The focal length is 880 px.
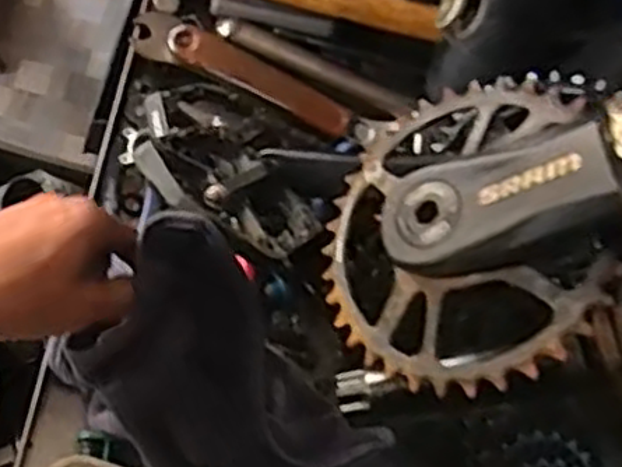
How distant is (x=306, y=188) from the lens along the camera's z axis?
0.621 metres

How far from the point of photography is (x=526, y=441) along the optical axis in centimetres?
63.5

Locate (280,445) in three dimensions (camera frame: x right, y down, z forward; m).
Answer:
(-0.022, 0.132, 0.569)

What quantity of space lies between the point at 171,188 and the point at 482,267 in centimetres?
21.7

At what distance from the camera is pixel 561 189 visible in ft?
1.155

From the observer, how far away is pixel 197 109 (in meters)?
0.667

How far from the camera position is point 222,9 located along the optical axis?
70.3 centimetres

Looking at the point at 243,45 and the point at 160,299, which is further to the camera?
the point at 243,45

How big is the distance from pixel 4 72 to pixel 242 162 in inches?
44.86

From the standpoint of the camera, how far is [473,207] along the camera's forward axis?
379mm

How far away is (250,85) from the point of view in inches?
27.02

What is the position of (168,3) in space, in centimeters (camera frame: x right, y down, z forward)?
(-11.5, -18.9, 70.9)

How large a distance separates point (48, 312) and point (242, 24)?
1.097ft

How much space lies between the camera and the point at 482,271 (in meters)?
0.387

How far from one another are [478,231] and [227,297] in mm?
241

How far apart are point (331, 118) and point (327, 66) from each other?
0.157 ft

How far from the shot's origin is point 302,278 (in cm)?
64.7

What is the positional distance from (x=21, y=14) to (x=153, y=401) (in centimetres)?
137.0

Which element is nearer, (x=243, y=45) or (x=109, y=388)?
(x=109, y=388)

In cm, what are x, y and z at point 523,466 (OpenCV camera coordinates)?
(12.9, 14.9, 63.2)
